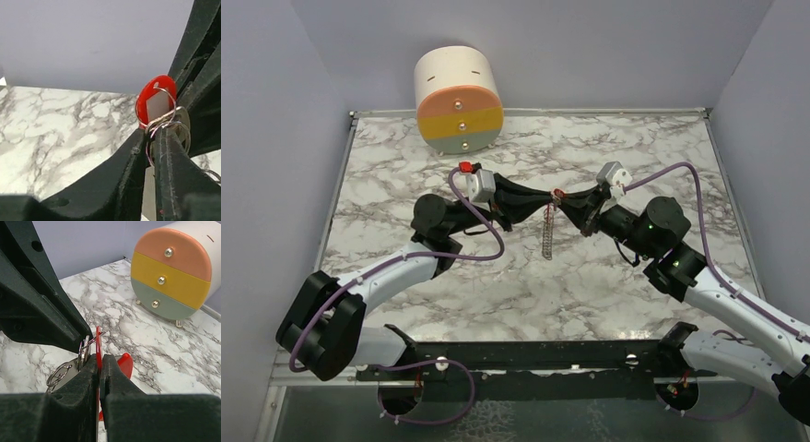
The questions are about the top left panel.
* **the flat red oval tag located at (154, 105) depth:** 6.2 inches
* **point (205, 31) distance from lens:** 6.6 inches
* **closer: point (127, 108) or point (206, 188):** Point (206, 188)
* **measured depth of point (165, 68):** 31.3 inches
